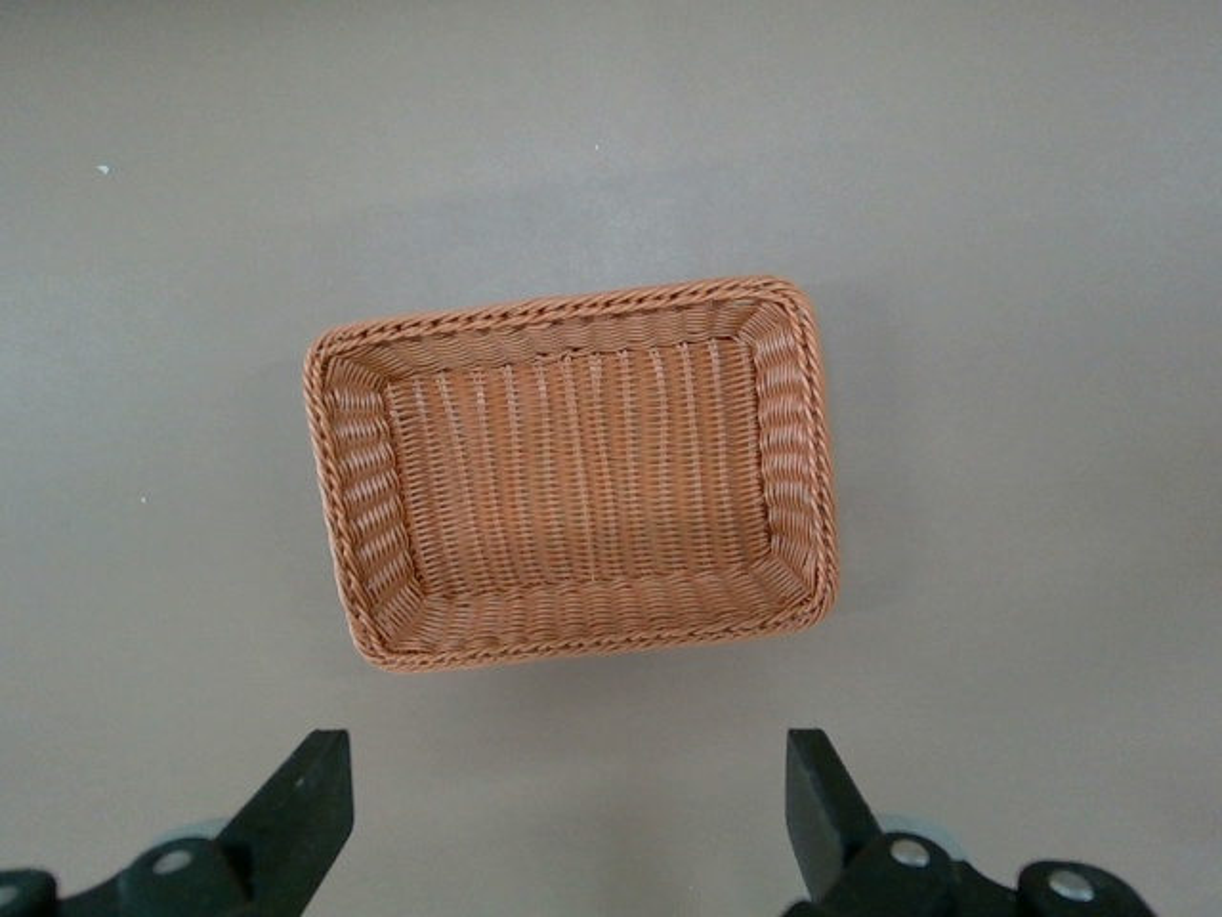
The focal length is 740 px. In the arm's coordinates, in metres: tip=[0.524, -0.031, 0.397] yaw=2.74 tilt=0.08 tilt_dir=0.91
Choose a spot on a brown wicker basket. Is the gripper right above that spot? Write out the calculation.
Brown wicker basket: pixel (575, 472)
Spot straight below the gripper: (614, 461)
Error right in the picture: about -0.030 m
Error up in the picture: about -0.008 m
Picture right, in the arm's axes = (cos(yaw), sin(yaw)) = (cos(2.74), sin(2.74)) = (-0.920, 0.391)
Picture up, in the arm's axes = (-sin(yaw), cos(yaw)) = (-0.391, -0.920)
Move = error right * picture right + error up * picture up = -0.030 * (-0.920, 0.391) + (-0.008) * (-0.391, -0.920) = (0.031, -0.004) m
New position = tip + move = (0.524, -0.031) + (0.031, -0.004) = (0.555, -0.035) m
Length of the move = sqrt(0.031^2 + (-0.004)^2) = 0.031 m
Lined up (within 0.02 m)? 0.031 >= 0.02, so no
